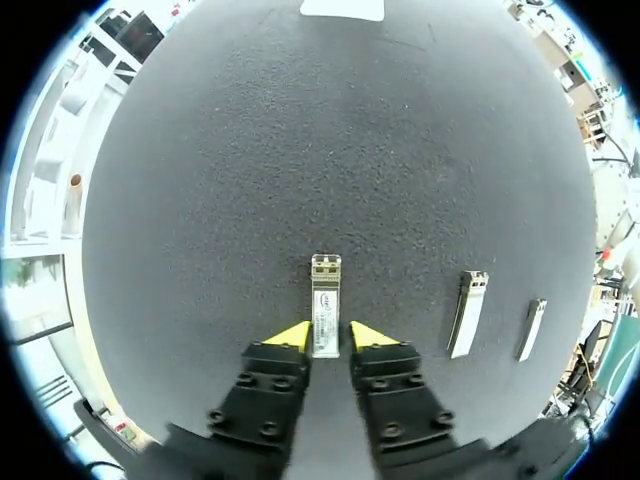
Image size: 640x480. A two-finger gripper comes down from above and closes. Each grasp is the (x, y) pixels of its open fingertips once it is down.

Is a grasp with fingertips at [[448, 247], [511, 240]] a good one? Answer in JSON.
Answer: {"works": false, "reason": "misses"}

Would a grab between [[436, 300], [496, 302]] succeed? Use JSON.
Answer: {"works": true}

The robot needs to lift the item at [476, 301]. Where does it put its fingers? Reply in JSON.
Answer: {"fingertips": [[444, 317], [486, 314]]}

